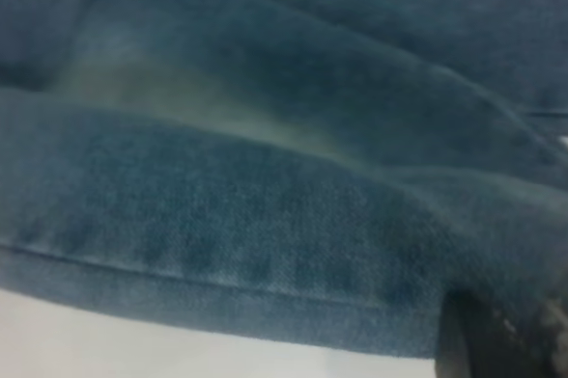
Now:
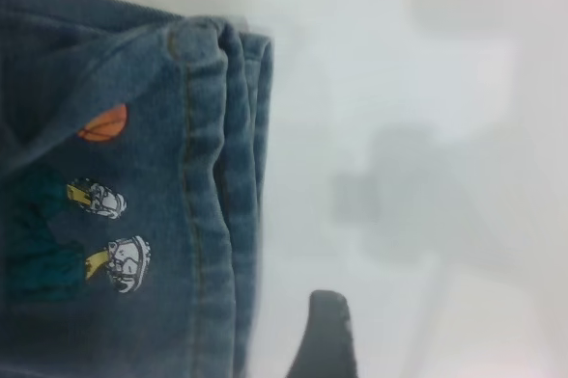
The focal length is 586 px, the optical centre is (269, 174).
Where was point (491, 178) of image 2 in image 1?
out of view
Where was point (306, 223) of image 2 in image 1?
out of view
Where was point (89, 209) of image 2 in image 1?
out of view
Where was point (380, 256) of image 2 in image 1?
out of view
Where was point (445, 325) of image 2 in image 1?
out of view
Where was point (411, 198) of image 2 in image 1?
out of view
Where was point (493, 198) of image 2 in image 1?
out of view
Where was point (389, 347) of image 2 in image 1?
out of view
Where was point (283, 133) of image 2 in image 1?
out of view
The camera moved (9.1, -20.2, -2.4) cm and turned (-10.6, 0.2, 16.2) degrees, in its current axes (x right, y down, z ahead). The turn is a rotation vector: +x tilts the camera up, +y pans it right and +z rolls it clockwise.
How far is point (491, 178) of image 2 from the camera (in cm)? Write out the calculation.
Same point in image 1: out of view, so can't triangulate
Estimated depth ≈ 25.2 cm
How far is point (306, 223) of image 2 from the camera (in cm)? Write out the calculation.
Same point in image 1: out of view, so can't triangulate
Estimated depth ≈ 26.6 cm
